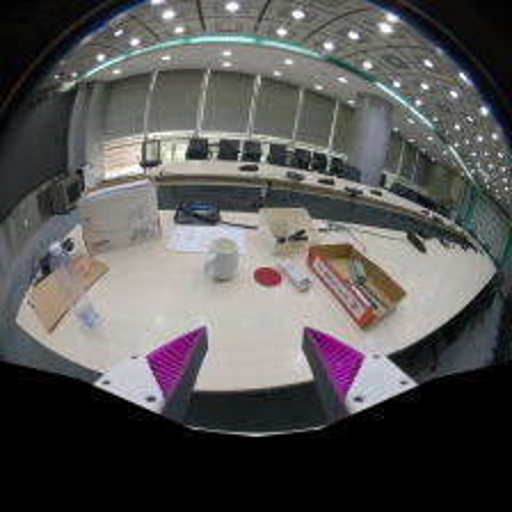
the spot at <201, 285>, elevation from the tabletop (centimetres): 0
